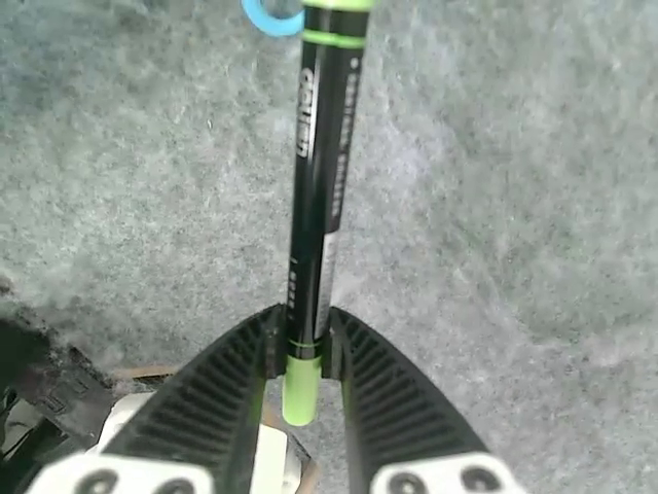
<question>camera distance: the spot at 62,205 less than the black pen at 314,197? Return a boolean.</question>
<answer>false</answer>
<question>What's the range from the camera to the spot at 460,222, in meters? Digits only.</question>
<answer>0.201</answer>
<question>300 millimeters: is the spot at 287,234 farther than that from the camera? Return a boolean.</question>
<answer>false</answer>
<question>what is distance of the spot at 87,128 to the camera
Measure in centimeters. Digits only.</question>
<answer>18.4</answer>
